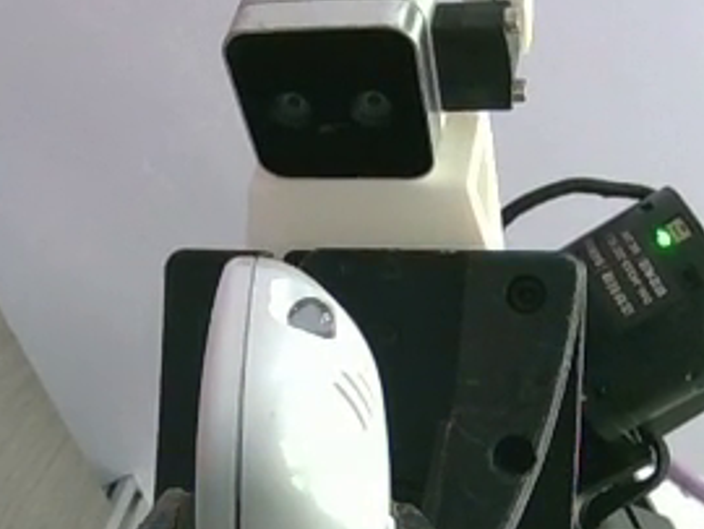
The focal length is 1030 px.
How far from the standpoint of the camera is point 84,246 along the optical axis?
701mm

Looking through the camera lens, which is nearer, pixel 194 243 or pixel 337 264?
pixel 337 264

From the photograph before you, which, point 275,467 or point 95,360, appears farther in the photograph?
point 95,360

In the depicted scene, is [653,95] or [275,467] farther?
[653,95]

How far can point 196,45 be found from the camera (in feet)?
2.239

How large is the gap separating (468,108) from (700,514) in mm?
247

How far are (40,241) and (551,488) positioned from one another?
55.9cm

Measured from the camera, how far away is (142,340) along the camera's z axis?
715 mm

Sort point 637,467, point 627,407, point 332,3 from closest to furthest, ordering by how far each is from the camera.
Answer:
point 332,3
point 627,407
point 637,467

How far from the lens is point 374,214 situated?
0.233m

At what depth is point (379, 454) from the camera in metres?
0.108

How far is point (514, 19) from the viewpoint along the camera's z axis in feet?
0.723

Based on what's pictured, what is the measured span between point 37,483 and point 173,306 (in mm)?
440

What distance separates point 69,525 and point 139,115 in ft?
0.886

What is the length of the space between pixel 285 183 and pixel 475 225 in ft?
0.144

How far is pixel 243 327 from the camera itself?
10.5cm

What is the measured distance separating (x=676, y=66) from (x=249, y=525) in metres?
0.666

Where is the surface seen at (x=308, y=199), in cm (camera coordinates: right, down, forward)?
(-1.0, -1.4, 23.5)

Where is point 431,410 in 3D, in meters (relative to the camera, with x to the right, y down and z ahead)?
(0.015, 0.028, 0.197)

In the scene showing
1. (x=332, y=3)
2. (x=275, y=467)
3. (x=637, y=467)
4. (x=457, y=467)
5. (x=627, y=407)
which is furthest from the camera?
(x=637, y=467)

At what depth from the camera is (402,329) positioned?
207 mm

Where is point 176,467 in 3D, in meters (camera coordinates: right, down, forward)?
(-0.034, 0.040, 0.196)

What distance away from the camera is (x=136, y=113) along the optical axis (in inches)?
27.07
